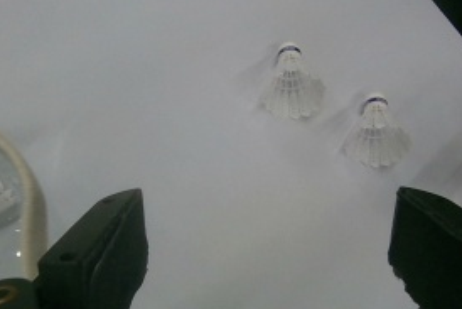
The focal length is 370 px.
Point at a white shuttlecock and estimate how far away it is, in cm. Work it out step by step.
Pixel: (295, 90)
Endpoints: (275, 76), (323, 92)
Apparent size = √((323 - 275)² + (92 - 76)²) = 51 px
Physical size ≈ 5.2 cm
Distance = focal length · physical size / apparent size = 370 · 5.2 / 51 = 37.7 cm
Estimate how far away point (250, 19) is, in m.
0.403
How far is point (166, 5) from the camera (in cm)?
37.7
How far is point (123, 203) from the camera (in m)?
0.091
